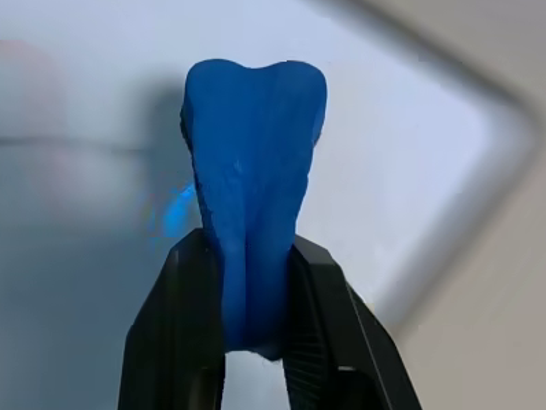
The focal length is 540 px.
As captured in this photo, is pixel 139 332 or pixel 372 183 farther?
pixel 372 183

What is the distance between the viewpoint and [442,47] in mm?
216

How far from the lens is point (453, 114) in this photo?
0.216 meters

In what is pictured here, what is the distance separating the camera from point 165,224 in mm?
206

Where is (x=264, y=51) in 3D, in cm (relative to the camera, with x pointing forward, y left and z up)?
(21.0, 0.4, 5.9)

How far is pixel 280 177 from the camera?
4.73 inches

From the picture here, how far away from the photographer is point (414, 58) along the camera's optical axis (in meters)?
0.216

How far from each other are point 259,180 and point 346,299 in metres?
0.033

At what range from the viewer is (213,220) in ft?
0.370

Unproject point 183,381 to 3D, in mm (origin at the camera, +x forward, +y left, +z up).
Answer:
(76, 13, -25)

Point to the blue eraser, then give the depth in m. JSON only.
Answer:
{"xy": [251, 181], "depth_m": 0.118}

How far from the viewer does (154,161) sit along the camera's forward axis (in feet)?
0.677

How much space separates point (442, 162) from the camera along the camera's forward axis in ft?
0.703

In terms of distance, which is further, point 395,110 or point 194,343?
point 395,110

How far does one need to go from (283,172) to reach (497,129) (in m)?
0.131

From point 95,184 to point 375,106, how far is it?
0.112m

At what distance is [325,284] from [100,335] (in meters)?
0.128
